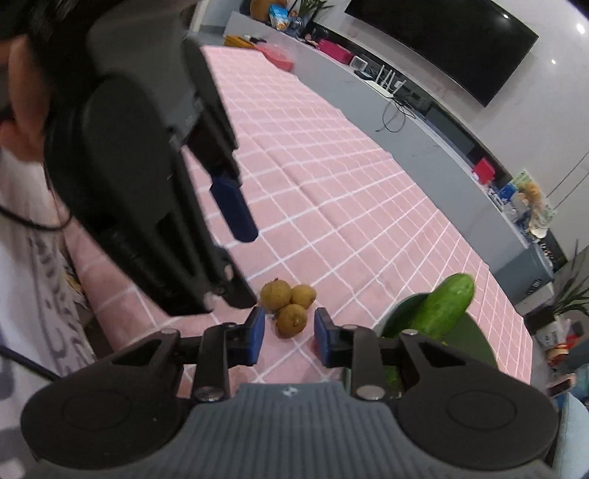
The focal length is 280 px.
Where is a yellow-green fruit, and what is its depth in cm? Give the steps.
Location: (303, 295)
Endpoints: (292, 290), (314, 300)
Size in the image = √((314 − 292)² + (300 − 290)²) = 24 px
Actual size ≈ 2.2 cm
Depth = focal length × actual size / size in the image = 280 × 2.2 / 24 = 25.7 cm
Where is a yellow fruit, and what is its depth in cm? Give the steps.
Location: (275, 295)
Endpoints: (261, 302), (290, 287)
Size in the image = √((290 − 261)² + (302 − 287)²) = 33 px
Actual size ≈ 2.9 cm
Depth = focal length × actual size / size in the image = 280 × 2.9 / 33 = 24.6 cm
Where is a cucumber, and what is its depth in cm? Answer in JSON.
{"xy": [446, 303], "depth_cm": 19.5}
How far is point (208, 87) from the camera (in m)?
0.135
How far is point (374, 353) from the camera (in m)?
0.080
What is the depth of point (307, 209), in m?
0.347
